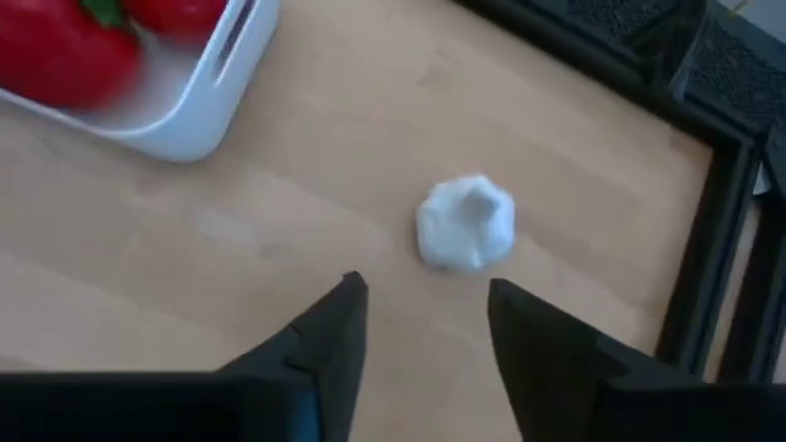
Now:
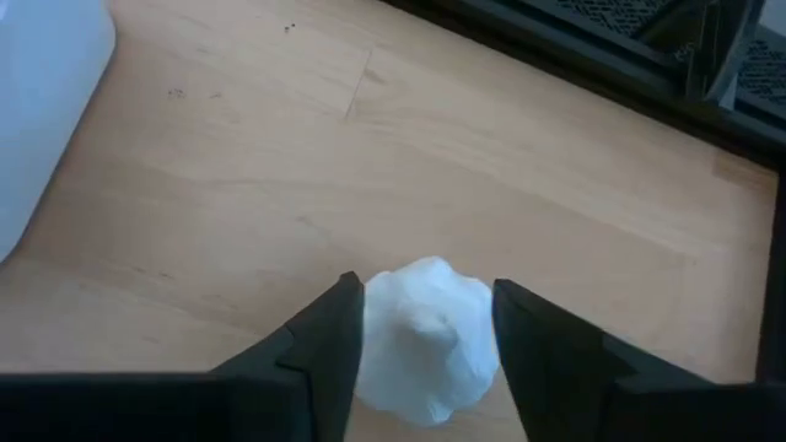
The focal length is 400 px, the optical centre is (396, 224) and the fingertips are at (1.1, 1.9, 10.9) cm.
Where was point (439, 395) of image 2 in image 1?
[479, 247]
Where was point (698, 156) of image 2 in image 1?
[658, 130]
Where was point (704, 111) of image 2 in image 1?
[664, 98]
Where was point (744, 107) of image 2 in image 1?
[691, 99]
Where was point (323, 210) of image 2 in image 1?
[404, 140]
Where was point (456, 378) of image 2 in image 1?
[490, 235]
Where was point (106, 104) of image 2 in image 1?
[272, 57]
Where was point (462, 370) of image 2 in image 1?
[494, 232]
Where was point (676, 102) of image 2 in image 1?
[645, 90]
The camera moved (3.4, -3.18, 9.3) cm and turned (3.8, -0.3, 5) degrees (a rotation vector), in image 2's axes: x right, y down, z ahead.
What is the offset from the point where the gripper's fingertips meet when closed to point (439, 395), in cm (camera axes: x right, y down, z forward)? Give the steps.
Match in image 1: (479, 247)
Lens distortion: small
Without the rotation = (479, 247) rotated by (-3.8, 0.3, -5) degrees = (485, 266)
Shift in y = 266 − 395 = -129 px
Pixels from centre = 266 − 224 = 42 px
Depth = (focal length × move down − pixels from centre × move ahead) ÷ shift = (400 × (-3.18) − 42 × 9.3) ÷ (-129) = (-1272 − 390.6) ÷ (-129) = -1662.6 ÷ (-129) = 12.9 cm
Right of the camera = (x − centre x) × depth ÷ focal length = (439 − 396) × 12.9 ÷ 400 = 1.4 cm
Down from the camera = (y − centre y) × depth ÷ focal length = (395 − 224) × 12.9 ÷ 400 = 5.5 cm
Offset = (right, down, depth) − fingertips = (1.4, 5.5, 12.9) − (1.1, 1.9, 10.9) = (0.3, 3.6, 2.0) cm
Would closing now pinch that exact spot? no
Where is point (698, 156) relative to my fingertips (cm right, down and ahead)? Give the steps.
Match in image 1: (658, 130)
Lens distortion: small
Without the rotation = (658, 130) rotated by (-3.8, 0.3, -5) degrees = (649, 135)
Shift in x = 649 − 698 = -49 px
Pixels from centre = 649 − 396 = 253 px
Depth = (focal length × move right − pixels from centre × move ahead) ÷ shift = (400 × 3.4 − 253 × 9.3) ÷ (-49) = (1360 − 2352.9) ÷ (-49) = -992.9 ÷ (-49) = 20.3 cm
Right of the camera ≈ 15.5 cm
Down from the camera ≈ -3.5 cm
Offset = (right, down, depth) − fingertips = (15.5, -3.5, 20.3) − (1.1, 1.9, 10.9) = (14.4, -5.4, 9.4) cm
Would closing now pinch that exact spot? no
